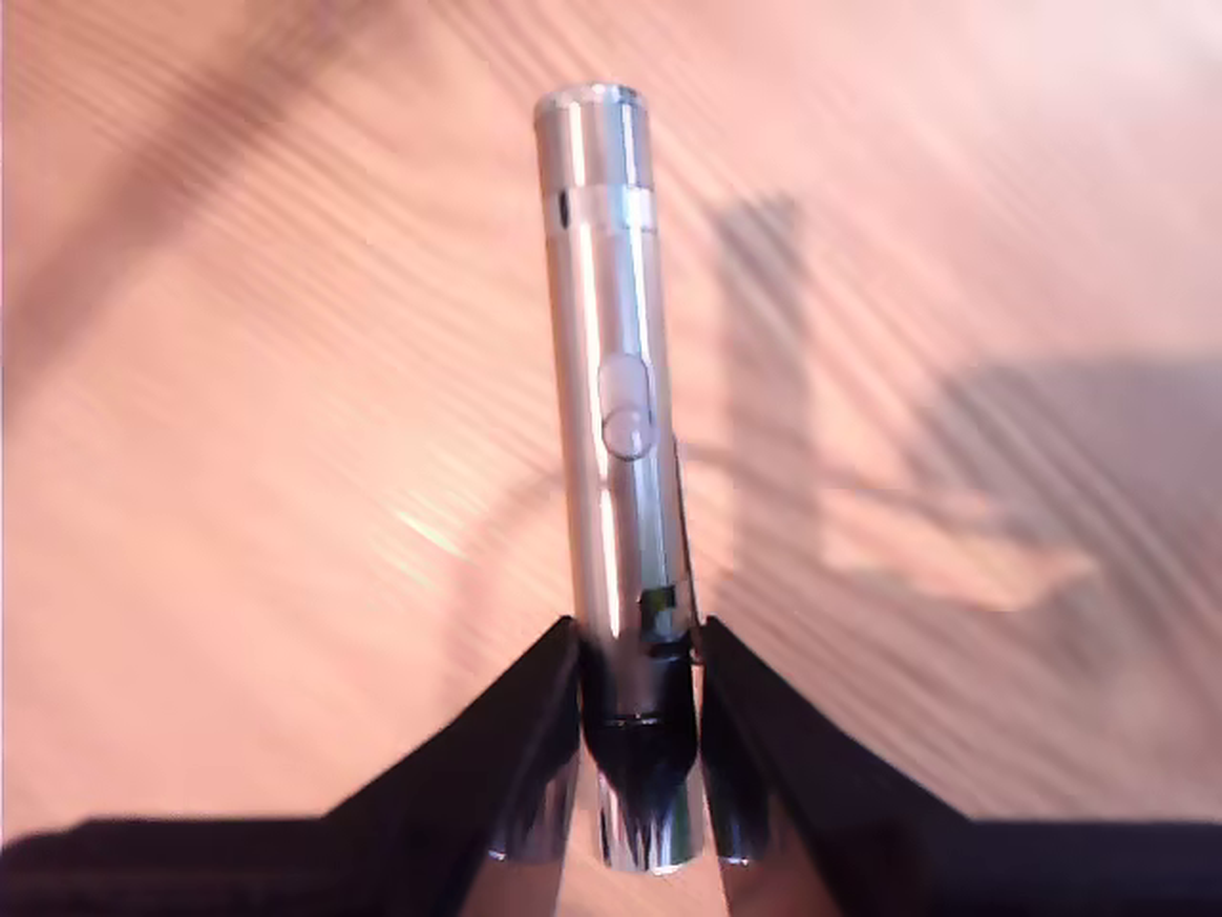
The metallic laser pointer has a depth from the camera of 12.6 centimeters.
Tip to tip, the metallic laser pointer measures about 11.1 centimeters.
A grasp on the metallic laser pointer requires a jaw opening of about 1.7 centimeters.
